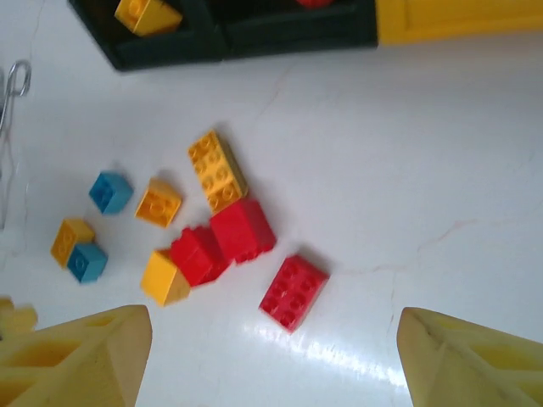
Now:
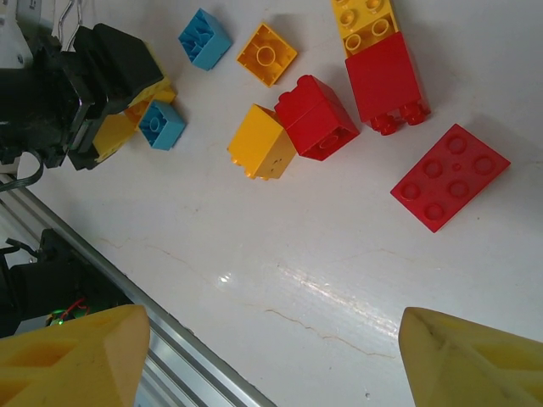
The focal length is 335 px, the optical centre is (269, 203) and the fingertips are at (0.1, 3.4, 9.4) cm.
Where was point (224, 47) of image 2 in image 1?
[127, 196]
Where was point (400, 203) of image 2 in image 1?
[266, 315]
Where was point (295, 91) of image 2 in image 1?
[180, 240]
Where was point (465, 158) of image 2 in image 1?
[297, 280]
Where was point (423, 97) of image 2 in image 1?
[268, 233]
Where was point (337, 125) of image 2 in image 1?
[212, 264]
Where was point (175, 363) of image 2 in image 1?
out of view
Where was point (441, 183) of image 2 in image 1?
[287, 298]
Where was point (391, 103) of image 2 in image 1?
[243, 248]
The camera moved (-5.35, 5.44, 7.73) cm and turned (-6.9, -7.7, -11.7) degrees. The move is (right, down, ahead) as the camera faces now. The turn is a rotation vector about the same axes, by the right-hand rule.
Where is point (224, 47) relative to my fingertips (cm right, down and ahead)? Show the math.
In image 1: (127, 196)
Lens distortion: small
Corrected for the turn = (127, 196) rotated by (6.9, 7.7, 11.7) degrees = (184, 133)
Parallax in y = 133 − 47 = 86 px
Pixels from centre = 133 − 203 = -70 px
Depth = (focal length × move down − pixels from centre × move ahead) / parallax = (335 × 5.44 − (-70) × 7.73) / 86 = (1822.4 − (-541.1)) / 86 = 2363.5 / 86 = 27.5 cm
Right of the camera ≈ -3.8 cm
Down from the camera ≈ -12.9 cm
From the fingertips = (right, down, depth) − fingertips = (-3.8, -12.9, 27.5) − (0.1, 3.4, 9.4) = (-3.9, -16.3, 18.1) cm
Between the fingers? no
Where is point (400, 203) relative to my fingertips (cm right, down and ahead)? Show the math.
In image 1: (266, 315)
Lens distortion: small
Corrected for the turn = (266, 315) rotated by (6.9, 7.7, 11.7) degrees = (292, 274)
Parallax in x = 292 − 400 = -108 px
Pixels from centre = 292 − 269 = 23 px
Depth = (focal length × move right − pixels from centre × move ahead) / parallax = (335 × (-5.35) − 23 × 7.73) / (-108) = (-1792.25 − 177.79) / (-108) = -1970.04 / (-108) = 18.2 cm
Right of the camera = (x − centre x) × depth / focal length = (400 − 269) × 18.2 / 335 = 7.1 cm
Down from the camera = (y − centre y) × depth / focal length = (203 − 203) × 18.2 / 335 = 0.0 cm
From the fingertips = (right, down, depth) − fingertips = (7.1, 0.0, 18.2) − (0.1, 3.4, 9.4) = (7.0, -3.4, 8.8) cm
Between the fingers? no
